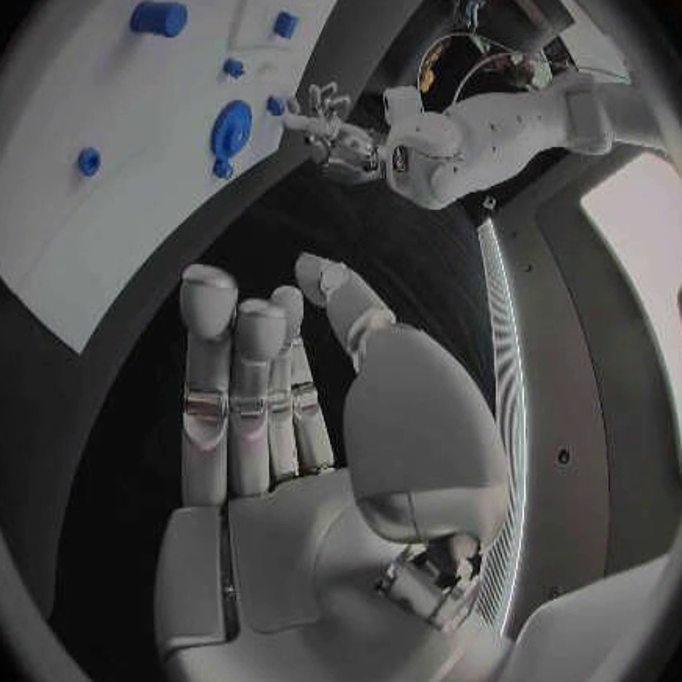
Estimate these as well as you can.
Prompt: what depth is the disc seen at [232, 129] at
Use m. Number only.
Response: 0.17

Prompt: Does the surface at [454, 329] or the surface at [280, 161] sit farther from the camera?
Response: surface at [454, 329]

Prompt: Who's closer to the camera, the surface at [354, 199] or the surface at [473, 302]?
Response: surface at [354, 199]

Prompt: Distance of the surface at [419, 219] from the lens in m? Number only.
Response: 1.69

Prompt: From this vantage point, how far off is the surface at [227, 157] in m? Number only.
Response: 0.19

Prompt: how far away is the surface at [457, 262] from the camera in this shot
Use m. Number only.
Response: 1.89

